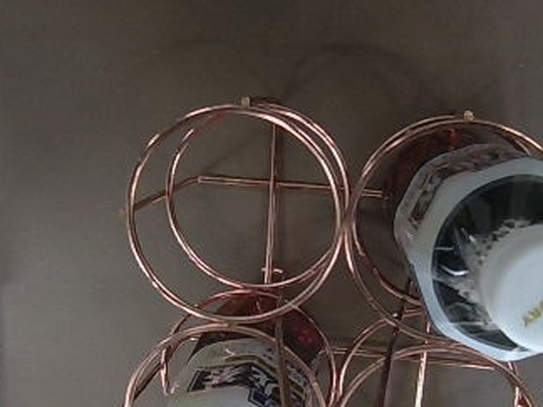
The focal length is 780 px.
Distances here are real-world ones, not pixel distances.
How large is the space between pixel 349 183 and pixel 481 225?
158 mm

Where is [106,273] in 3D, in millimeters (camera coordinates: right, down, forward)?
(-92, 39, 437)

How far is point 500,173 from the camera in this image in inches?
10.17

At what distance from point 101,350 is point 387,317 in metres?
0.168

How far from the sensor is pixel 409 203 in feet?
1.124

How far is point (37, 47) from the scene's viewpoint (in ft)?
1.367

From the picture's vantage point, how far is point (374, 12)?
1.262ft

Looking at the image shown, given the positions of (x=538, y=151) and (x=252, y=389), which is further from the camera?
(x=538, y=151)

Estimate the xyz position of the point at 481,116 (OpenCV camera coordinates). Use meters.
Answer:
(0.103, -0.042, 0.385)

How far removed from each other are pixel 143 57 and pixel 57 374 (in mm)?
191

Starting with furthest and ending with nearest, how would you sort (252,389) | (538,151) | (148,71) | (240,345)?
(148,71), (538,151), (240,345), (252,389)

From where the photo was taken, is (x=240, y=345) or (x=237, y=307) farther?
(x=237, y=307)

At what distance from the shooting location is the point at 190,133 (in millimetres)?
411

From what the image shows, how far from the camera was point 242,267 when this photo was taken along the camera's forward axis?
1.383ft

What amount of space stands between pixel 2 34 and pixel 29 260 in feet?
0.400

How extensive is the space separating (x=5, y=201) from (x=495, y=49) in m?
0.270

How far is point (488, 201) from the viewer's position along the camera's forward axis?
0.252m

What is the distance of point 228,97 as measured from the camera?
405 millimetres

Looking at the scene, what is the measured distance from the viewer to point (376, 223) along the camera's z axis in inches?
15.91

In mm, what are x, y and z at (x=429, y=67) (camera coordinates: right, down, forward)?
(77, -65, 385)

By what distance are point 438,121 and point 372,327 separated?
0.112 meters

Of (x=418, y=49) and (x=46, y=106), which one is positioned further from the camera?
(x=46, y=106)

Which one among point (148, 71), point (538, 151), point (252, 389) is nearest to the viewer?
point (252, 389)
